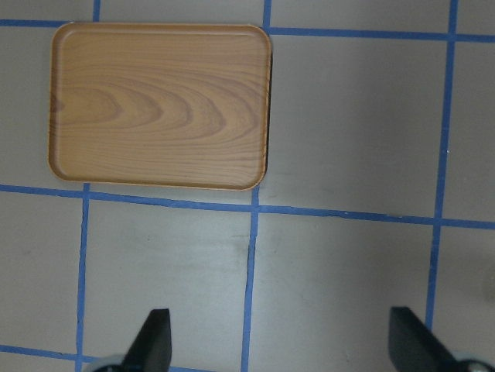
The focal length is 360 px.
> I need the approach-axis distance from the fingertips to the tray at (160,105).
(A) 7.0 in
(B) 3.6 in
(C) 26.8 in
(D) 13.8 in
(D)
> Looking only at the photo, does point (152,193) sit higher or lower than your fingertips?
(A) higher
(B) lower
(A)
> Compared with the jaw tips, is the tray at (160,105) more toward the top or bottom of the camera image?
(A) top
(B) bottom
(A)
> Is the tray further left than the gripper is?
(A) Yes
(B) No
(A)
